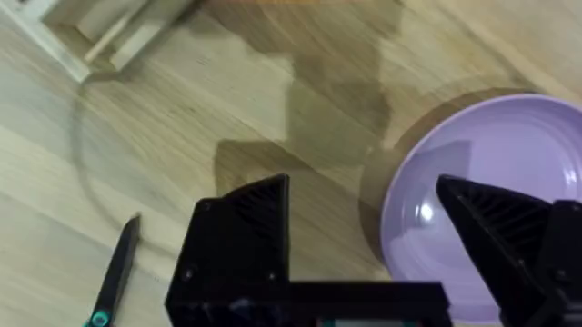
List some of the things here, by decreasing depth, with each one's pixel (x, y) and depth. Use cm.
purple plate: [531, 144]; 25.2 cm
black scissors: [115, 279]; 25.1 cm
white wooden box: [89, 38]; 20.8 cm

